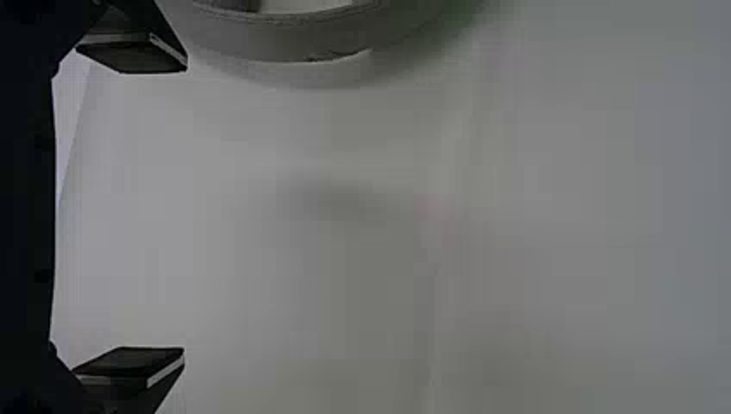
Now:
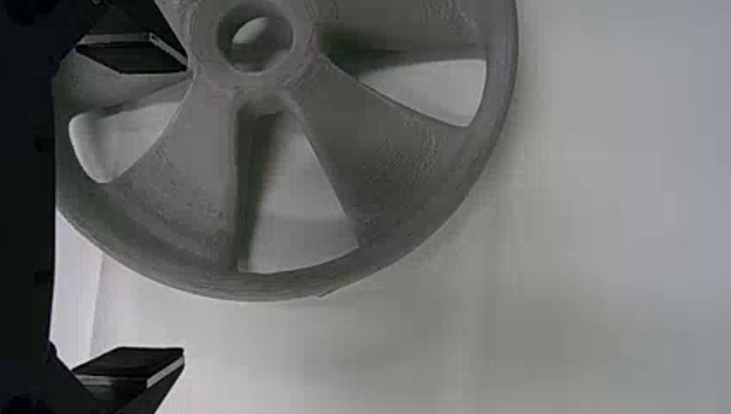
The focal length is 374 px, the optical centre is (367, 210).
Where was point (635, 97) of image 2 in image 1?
out of view
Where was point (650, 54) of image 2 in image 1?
out of view
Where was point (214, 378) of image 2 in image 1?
[205, 155]
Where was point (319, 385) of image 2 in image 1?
[311, 168]
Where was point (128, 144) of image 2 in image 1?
out of view
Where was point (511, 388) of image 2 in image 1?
[499, 184]
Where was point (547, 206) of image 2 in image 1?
[548, 18]
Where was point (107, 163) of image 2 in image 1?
out of view
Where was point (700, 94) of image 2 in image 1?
out of view
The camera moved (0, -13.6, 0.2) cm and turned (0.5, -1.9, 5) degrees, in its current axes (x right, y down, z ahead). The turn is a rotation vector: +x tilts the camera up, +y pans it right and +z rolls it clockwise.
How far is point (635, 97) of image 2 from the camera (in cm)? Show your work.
Match in image 1: out of view, so can't triangulate
Depth by eye ~ 24.9 cm
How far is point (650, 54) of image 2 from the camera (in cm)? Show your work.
Match in image 1: out of view, so can't triangulate
Depth by eye ~ 25.1 cm
